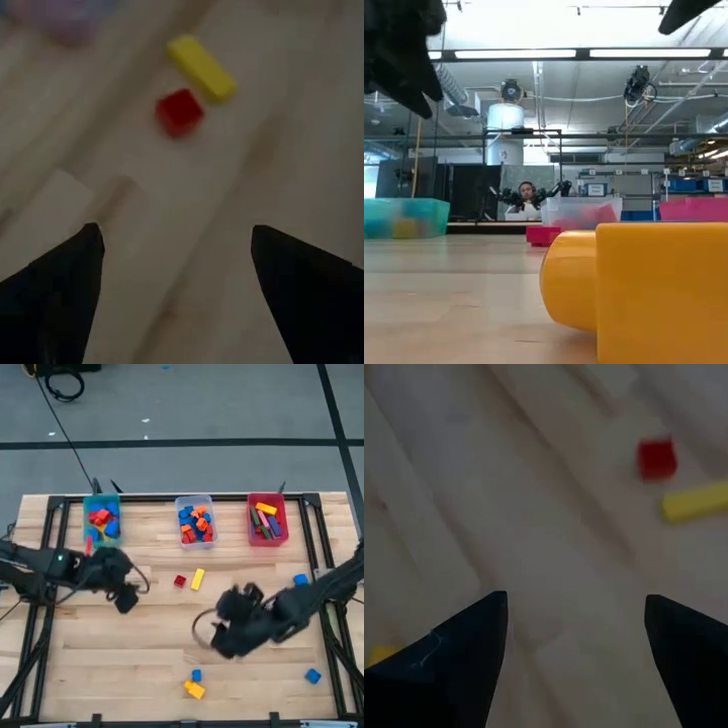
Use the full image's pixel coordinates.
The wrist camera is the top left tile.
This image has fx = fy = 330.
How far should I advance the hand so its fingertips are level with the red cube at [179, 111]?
Around 18.9 cm
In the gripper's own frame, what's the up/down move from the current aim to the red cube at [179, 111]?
Up 1.8 cm
